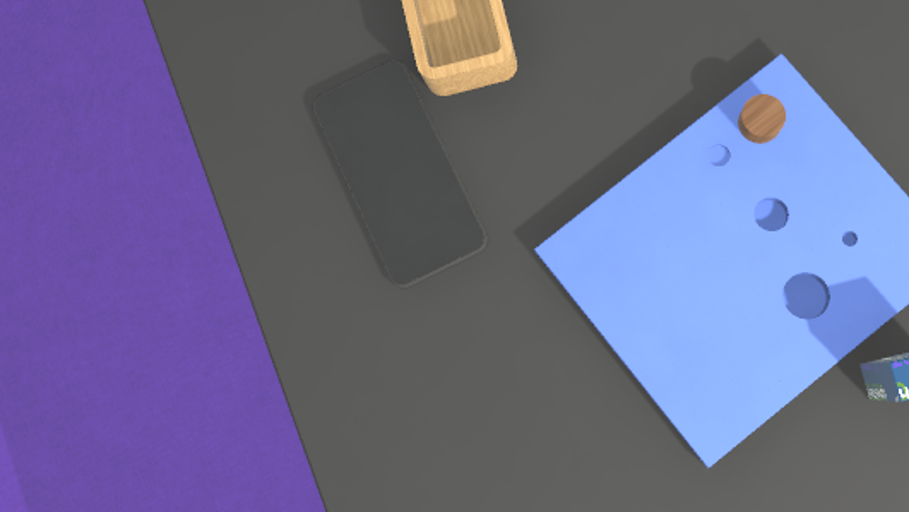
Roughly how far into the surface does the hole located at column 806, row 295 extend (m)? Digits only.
0.012
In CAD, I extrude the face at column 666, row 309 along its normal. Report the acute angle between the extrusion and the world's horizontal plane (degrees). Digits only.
90
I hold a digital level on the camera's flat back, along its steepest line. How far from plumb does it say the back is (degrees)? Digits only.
79
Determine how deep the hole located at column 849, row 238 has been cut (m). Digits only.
0.007
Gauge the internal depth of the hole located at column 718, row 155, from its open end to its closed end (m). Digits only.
0.003
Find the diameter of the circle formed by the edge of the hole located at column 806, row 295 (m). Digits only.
0.029
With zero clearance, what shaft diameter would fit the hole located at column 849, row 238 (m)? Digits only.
0.009
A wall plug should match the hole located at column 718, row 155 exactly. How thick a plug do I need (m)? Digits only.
0.014
